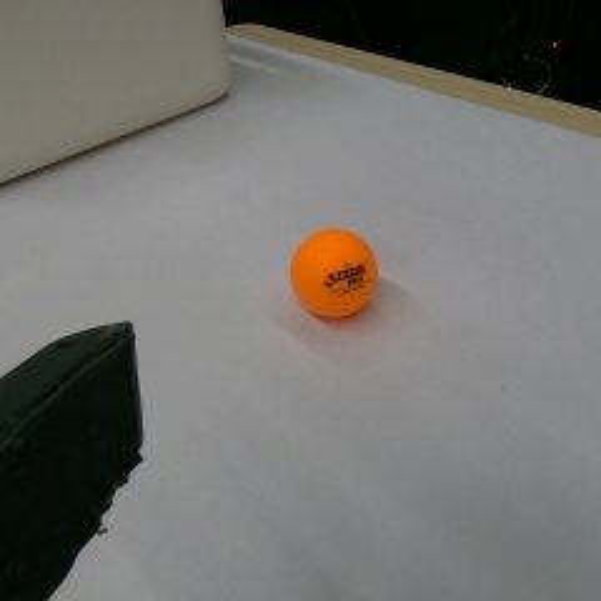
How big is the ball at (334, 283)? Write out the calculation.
Actual span ~ 3.9 cm
Opposite edges: (334, 229), (334, 319)
Span in the image = 319 - 229 = 90 px
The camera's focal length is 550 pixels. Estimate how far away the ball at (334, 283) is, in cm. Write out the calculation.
Distance = focal length * actual span / span in the image = 550 * 3.9 / 90 = 23.8 cm
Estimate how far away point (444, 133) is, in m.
0.397
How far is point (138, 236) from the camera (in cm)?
31.2
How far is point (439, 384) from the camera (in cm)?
22.1
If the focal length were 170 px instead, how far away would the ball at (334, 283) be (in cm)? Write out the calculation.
Distance = focal length * actual span / span in the image = 170 * 3.9 / 90 = 7.4 cm
